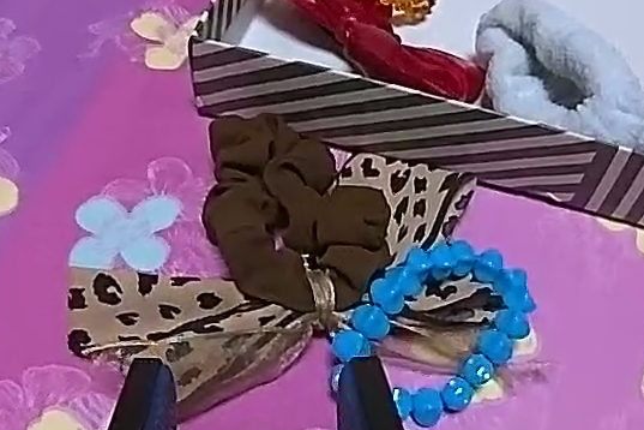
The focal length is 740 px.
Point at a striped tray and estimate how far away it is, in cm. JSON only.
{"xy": [342, 107], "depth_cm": 25.7}
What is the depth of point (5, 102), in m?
0.293
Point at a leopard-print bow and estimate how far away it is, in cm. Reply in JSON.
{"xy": [222, 340], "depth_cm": 20.5}
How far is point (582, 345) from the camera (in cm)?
22.5
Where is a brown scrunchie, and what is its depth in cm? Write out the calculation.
Location: (275, 210)
Opposite edges: (205, 206), (389, 222)
Span in the image = sqrt((389 - 205)**2 + (222 - 206)**2) = 185 px
True span ~ 5.8 cm
Depth = focal length * true span / span in the image = 740 * 5.8 / 185 = 23.2 cm
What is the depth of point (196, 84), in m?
0.274
